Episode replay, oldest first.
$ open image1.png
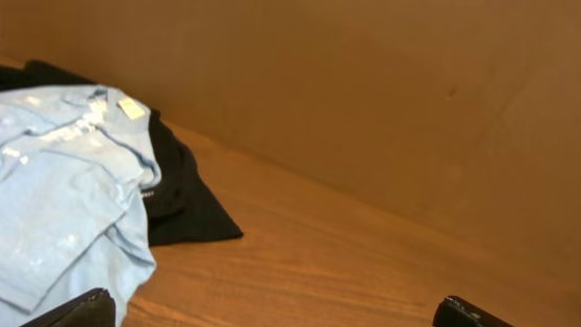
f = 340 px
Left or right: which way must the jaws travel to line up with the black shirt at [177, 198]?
From what I can see, left.
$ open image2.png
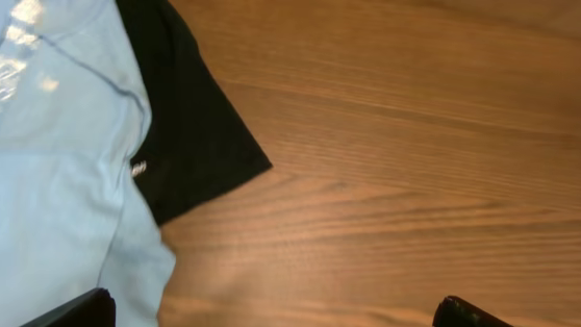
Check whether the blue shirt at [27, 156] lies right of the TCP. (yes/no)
No
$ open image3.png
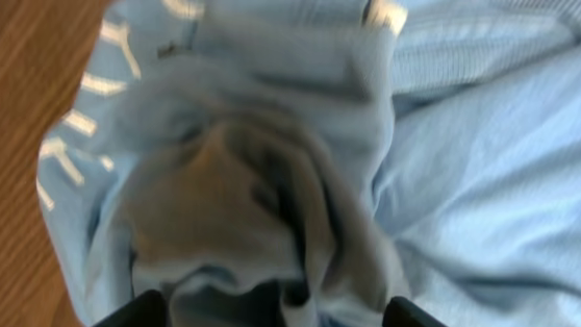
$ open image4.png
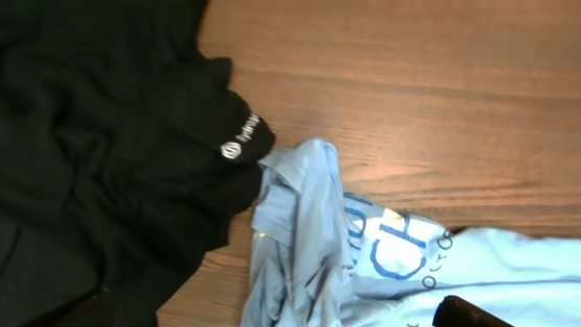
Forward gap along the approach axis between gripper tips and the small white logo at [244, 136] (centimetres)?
Approximately 26.6 centimeters.
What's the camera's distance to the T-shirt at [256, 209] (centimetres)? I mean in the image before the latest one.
It's 9.9 centimeters away.
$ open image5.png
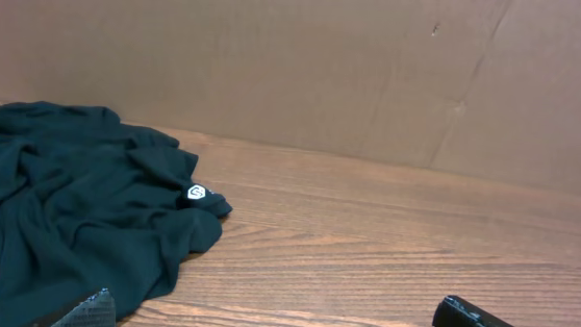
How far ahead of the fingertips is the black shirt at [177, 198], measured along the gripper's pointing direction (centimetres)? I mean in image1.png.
Approx. 27.7 centimeters.
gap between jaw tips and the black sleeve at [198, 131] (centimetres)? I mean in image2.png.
The black sleeve at [198, 131] is 24.9 centimeters away.
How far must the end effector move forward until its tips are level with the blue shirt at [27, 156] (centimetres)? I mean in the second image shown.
16.4 centimeters along the approach axis.
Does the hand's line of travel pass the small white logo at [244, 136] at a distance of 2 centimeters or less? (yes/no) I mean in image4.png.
No
